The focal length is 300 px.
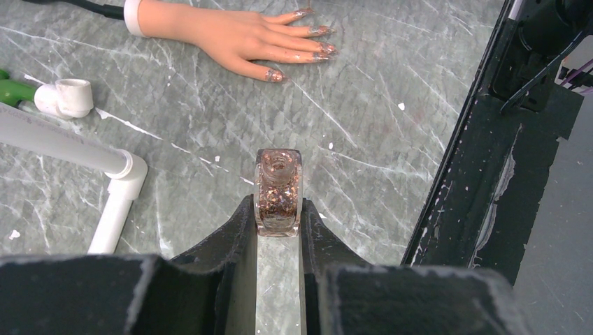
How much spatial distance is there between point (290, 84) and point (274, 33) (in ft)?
0.216

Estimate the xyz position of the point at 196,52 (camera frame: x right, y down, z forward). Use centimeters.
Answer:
(-13.4, -15.7, 40.4)

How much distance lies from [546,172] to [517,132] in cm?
6.0

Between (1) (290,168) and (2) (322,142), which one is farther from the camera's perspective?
(2) (322,142)

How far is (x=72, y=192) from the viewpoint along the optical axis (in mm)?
371

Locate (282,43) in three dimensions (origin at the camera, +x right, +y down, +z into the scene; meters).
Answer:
(-0.016, -0.160, 0.382)

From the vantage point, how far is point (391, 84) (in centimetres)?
39.6

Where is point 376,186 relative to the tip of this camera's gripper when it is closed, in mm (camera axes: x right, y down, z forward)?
(106, 4, 222)

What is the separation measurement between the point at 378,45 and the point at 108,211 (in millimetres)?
396

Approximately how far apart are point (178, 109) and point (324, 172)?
0.668ft

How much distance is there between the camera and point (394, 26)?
0.411m

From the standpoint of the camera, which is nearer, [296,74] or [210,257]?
[210,257]

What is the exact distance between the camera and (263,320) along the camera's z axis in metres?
0.068

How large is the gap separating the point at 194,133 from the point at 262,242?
0.324 m

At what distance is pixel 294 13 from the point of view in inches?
15.64

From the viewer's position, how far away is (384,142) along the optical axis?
0.382m

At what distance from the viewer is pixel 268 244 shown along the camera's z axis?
0.291ft

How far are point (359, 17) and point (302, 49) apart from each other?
0.102 meters

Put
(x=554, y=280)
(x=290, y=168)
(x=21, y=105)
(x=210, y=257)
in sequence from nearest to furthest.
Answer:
(x=210, y=257), (x=290, y=168), (x=554, y=280), (x=21, y=105)

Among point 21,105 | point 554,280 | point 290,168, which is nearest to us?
point 290,168

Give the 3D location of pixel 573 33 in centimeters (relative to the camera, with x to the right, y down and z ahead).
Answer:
(31.1, -15.2, 33.5)

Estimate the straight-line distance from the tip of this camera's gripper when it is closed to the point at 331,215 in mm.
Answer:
225

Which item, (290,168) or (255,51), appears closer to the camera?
(290,168)

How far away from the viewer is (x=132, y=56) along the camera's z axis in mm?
403

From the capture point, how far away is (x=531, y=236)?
357mm

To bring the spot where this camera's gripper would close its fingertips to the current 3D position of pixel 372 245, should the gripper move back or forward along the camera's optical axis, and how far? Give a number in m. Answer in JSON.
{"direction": "forward", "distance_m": 0.210}

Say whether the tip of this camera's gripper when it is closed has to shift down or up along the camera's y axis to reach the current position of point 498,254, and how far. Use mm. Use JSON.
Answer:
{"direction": "down", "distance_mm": 83}
